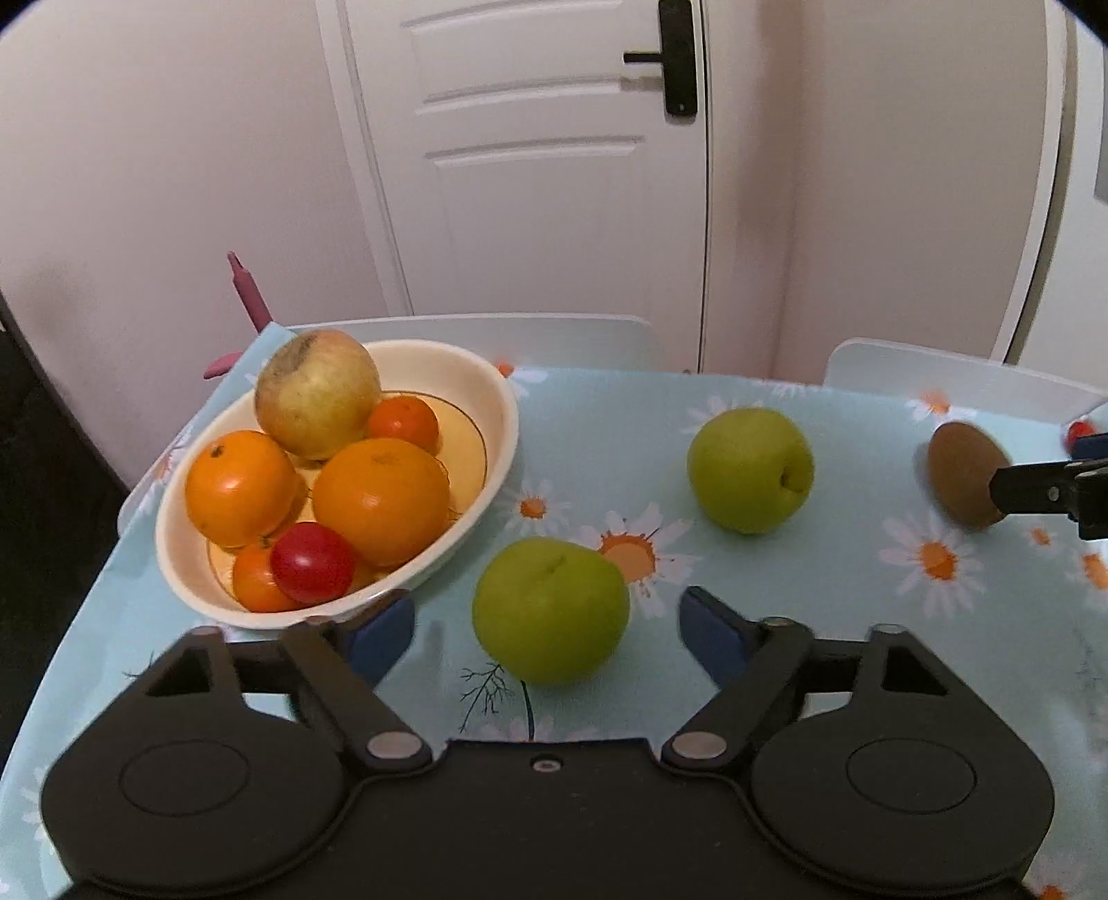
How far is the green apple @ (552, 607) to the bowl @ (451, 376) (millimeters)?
176 mm
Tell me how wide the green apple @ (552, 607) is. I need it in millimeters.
49 mm
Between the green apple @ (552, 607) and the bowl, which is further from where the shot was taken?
The bowl
